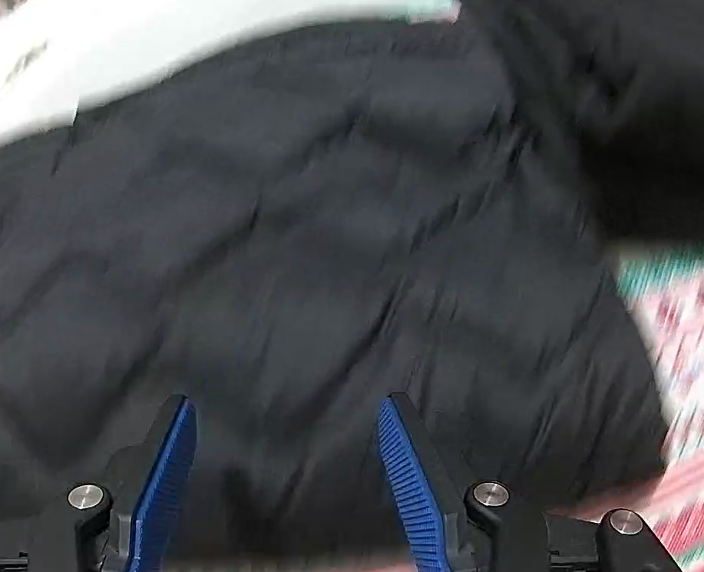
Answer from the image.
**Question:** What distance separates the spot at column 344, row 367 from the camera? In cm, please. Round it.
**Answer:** Looks like 14 centimetres.

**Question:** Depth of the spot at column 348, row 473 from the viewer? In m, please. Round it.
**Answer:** It's about 0.13 metres away.

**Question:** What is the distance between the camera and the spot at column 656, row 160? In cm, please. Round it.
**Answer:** I'd estimate 18 centimetres.

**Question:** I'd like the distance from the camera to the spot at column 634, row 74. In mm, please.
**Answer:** The depth is 170 millimetres.

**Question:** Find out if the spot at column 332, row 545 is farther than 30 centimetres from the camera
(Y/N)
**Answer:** N

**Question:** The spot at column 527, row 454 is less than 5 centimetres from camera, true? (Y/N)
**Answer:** N

